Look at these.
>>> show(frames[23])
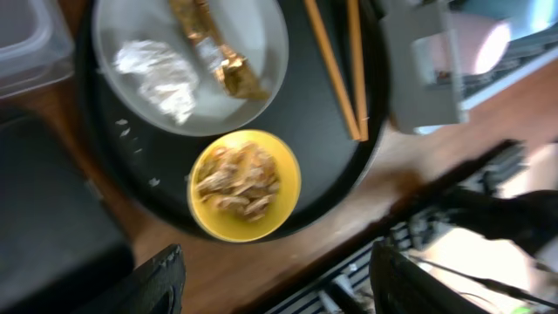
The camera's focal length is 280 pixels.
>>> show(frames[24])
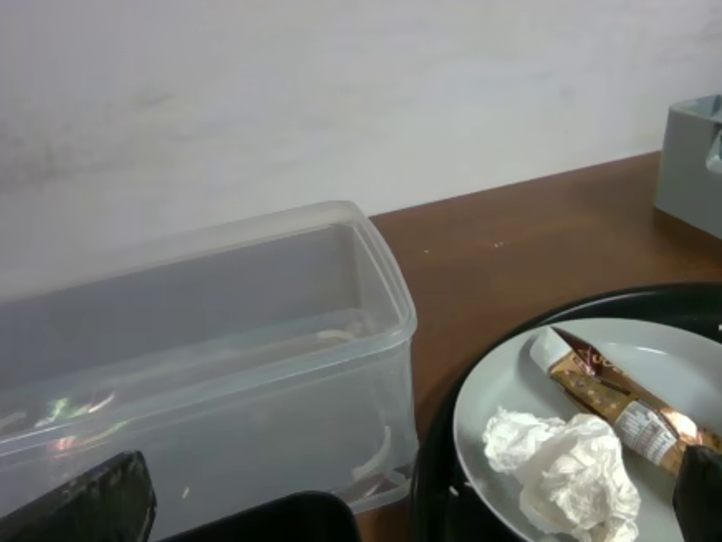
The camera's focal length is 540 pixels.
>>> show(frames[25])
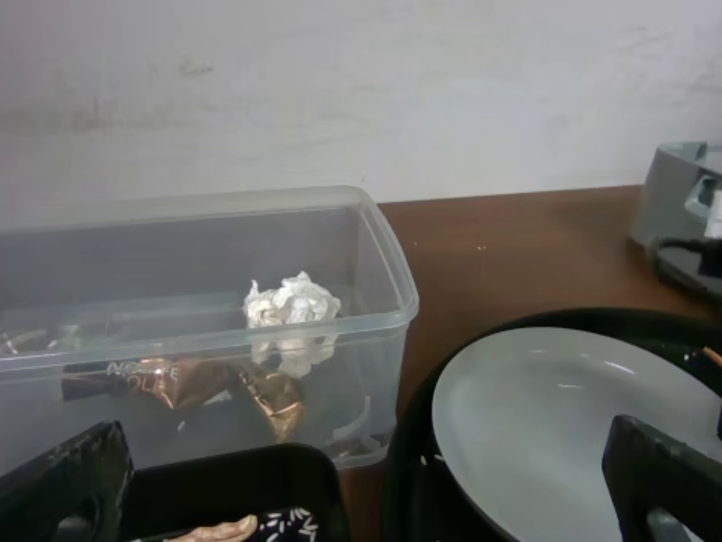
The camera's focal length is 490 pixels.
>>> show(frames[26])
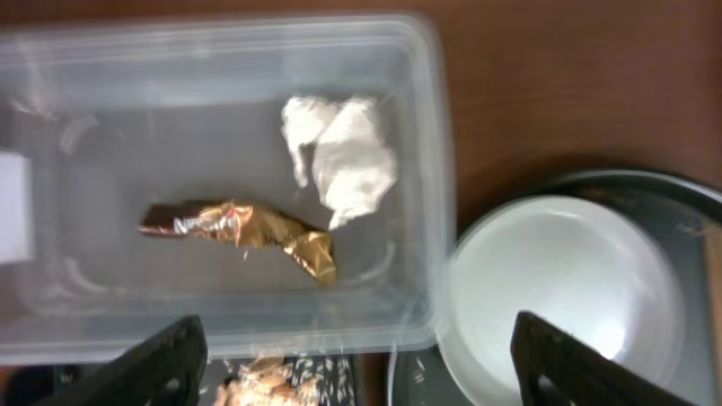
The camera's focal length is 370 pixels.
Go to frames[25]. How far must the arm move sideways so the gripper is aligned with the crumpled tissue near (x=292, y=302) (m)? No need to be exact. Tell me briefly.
Close to 0.06 meters left.

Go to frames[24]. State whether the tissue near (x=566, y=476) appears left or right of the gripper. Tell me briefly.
Right, as far as I can tell.

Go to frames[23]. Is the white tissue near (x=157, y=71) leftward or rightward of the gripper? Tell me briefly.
I'd say left.

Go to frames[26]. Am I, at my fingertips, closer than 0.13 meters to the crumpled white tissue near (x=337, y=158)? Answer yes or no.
No

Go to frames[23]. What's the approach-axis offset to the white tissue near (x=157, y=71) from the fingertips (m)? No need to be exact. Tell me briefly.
0.20 meters in the pointing direction.

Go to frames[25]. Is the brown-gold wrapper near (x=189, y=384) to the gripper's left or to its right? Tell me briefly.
The answer is left.

